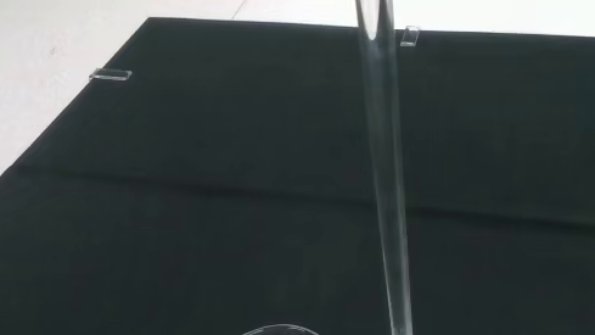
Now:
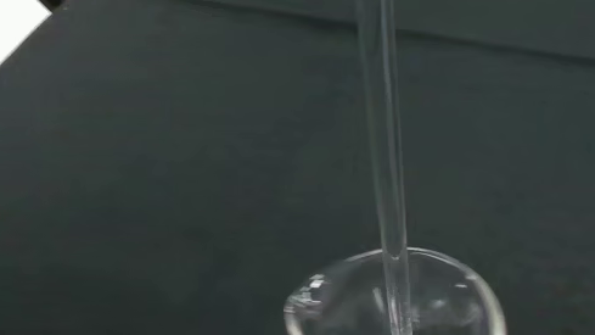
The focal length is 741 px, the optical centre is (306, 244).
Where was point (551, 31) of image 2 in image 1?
[368, 186]
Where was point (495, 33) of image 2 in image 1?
[330, 190]
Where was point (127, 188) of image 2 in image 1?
[68, 318]
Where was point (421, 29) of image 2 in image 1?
[279, 189]
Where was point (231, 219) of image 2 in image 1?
[152, 333]
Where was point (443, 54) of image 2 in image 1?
[296, 206]
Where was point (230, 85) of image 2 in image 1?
[141, 237]
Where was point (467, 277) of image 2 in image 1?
out of view
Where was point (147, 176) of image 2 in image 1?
[83, 308]
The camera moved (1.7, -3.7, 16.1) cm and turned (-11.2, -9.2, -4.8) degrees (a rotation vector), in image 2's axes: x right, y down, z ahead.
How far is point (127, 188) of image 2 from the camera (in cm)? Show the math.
Match in image 1: (68, 318)
Lens distortion: small
Corrected for the turn = (68, 318) rotated by (11.2, 9.2, 4.8) degrees = (195, 158)
Disparity in x = 195 - 127 = 68 px
Pixels from centre = 195 - 306 = -111 px
Depth = (focal length · move right - pixels from centre · move ahead) / disparity = (741 · 1.7 - (-111) · 16.1) / 68 = (1259.7 - (-1787.1)) / 68 = 3046.8 / 68 = 44.8 cm
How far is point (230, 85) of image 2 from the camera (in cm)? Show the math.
Match in image 1: (141, 237)
Lens distortion: small
Corrected for the turn = (141, 237) rotated by (11.2, 9.2, 4.8) degrees = (268, 83)
Disparity in x = 268 - 230 = 38 px
Pixels from centre = 268 - 306 = -38 px
Depth = (focal length · move right - pixels from centre · move ahead) / disparity = (741 · 1.7 - (-38) · 16.1) / 38 = (1259.7 - (-611.8)) / 38 = 1871.5 / 38 = 49.2 cm
